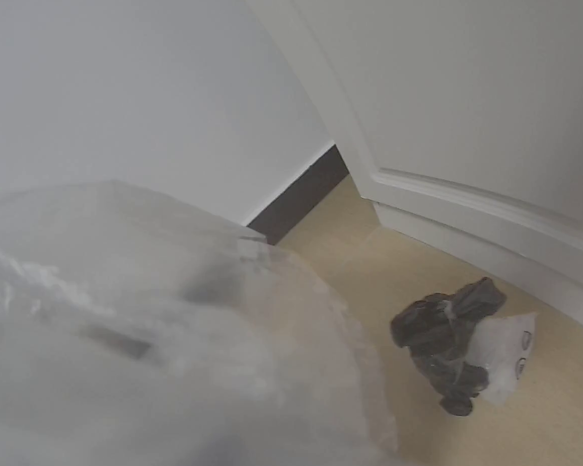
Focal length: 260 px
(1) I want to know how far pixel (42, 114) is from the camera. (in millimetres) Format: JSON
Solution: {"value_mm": 309}
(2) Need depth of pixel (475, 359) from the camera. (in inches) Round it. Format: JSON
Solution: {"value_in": 8}
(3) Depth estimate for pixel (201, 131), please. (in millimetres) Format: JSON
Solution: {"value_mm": 476}
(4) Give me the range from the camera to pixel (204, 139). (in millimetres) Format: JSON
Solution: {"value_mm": 486}
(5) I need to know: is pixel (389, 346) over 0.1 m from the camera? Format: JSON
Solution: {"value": true}
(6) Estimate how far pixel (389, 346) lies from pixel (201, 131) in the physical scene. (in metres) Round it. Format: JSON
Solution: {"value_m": 0.49}
